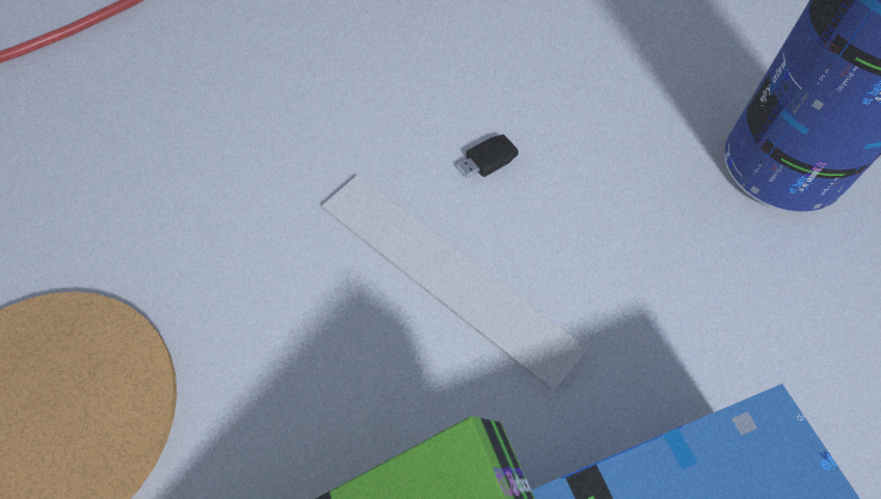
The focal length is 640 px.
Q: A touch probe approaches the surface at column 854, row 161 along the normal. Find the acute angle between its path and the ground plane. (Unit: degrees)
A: 0
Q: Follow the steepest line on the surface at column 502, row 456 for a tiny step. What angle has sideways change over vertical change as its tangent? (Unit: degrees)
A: 27
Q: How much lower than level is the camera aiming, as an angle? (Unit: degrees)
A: 60
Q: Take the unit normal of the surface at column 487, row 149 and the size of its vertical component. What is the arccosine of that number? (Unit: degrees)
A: 0
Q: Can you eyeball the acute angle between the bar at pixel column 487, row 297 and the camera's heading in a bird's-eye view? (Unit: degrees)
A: 49
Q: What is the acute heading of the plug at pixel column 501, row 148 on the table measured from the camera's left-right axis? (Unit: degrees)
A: 34
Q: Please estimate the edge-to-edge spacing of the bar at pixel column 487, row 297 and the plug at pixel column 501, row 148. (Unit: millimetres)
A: 31
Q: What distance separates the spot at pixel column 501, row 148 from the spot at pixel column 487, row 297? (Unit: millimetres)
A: 73
